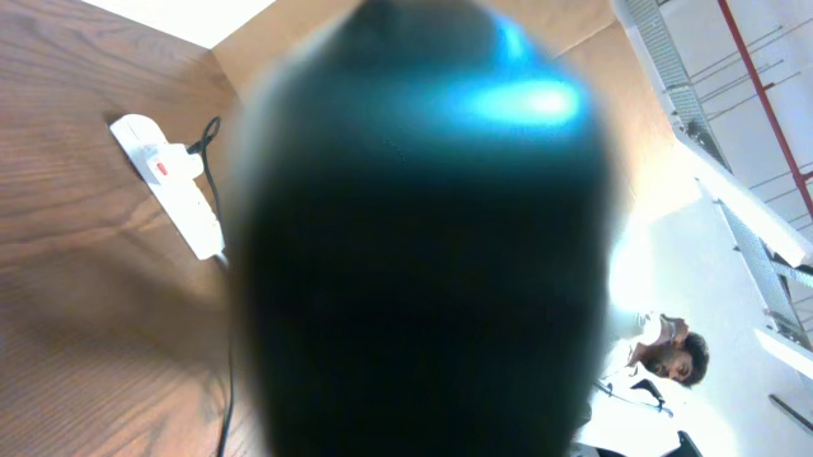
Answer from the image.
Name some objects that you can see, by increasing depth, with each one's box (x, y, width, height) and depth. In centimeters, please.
- white power strip: [109, 114, 116, 146], 50.9 cm
- white power plug: [144, 143, 59, 41], 51.0 cm

